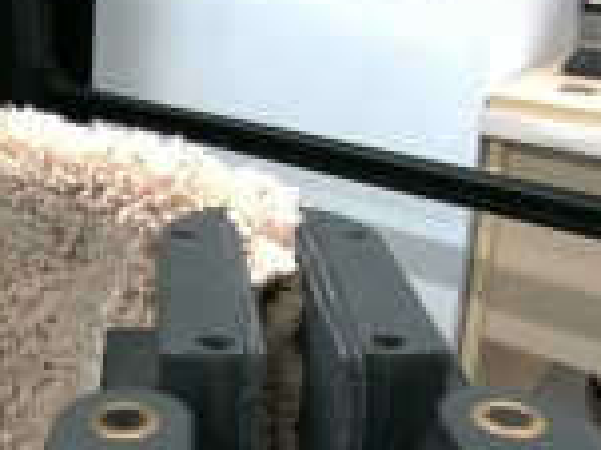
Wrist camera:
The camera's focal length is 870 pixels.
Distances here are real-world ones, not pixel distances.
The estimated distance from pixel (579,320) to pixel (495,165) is 1 ft.
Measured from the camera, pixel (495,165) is 4 ft away.
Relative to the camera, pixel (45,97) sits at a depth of 5 ft.
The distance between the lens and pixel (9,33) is 5 ft.
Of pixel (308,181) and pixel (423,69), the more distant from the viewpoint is pixel (308,181).
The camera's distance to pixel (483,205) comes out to 3 ft.
